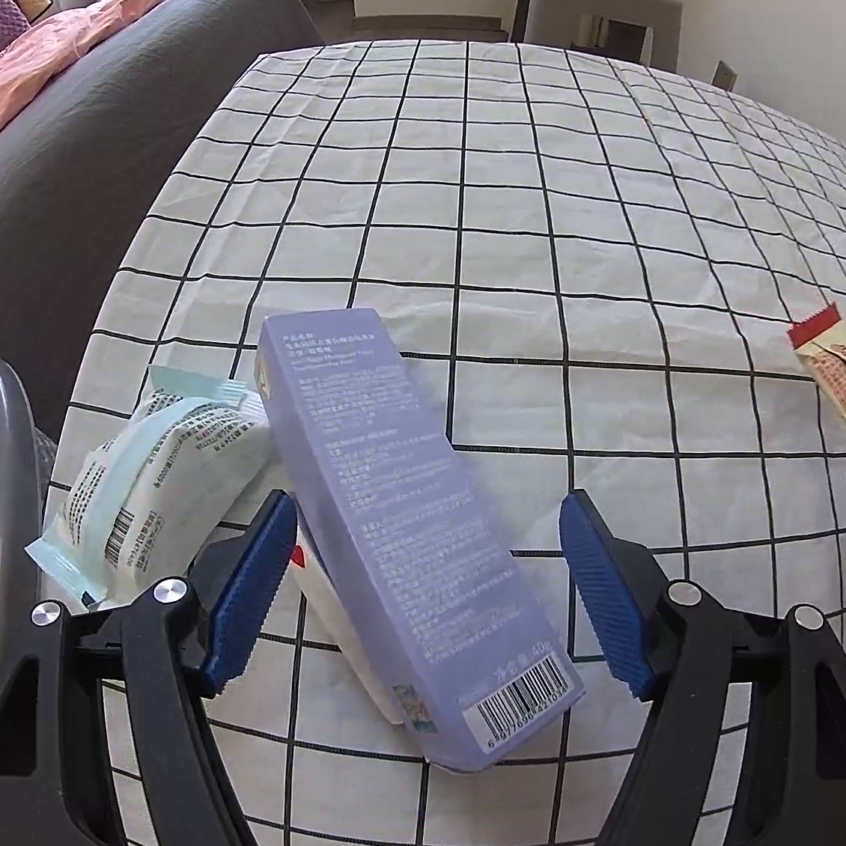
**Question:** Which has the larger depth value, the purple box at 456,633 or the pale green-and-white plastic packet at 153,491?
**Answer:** pale green-and-white plastic packet

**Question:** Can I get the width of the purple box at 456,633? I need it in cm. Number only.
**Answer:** 4.9

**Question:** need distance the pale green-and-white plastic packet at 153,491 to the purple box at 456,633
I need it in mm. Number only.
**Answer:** 103

